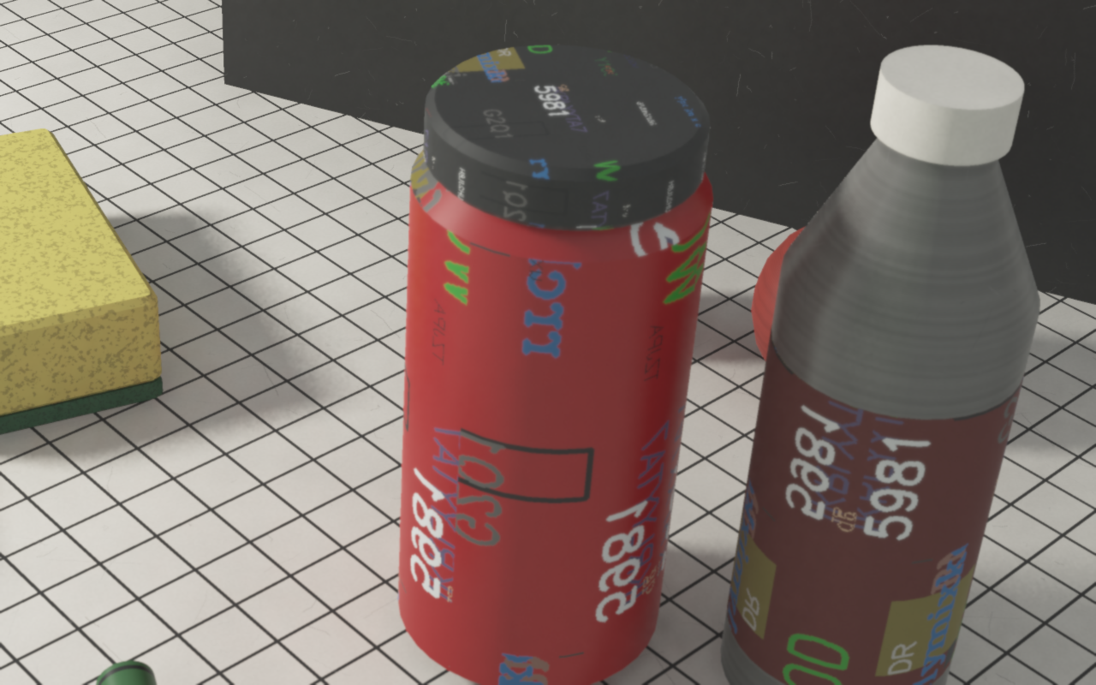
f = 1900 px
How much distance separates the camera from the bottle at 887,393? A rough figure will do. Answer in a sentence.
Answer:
I'd estimate 411mm.
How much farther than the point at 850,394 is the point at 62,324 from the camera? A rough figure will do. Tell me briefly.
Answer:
Around 125mm deeper.
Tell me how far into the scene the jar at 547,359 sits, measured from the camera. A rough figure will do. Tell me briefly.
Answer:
413mm or so.
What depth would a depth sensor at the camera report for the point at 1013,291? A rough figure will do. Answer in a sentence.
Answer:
That's 410mm.
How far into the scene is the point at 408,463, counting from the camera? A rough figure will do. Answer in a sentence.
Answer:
It's 457mm away.
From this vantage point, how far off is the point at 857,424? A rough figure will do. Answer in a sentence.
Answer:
It's about 417mm away.
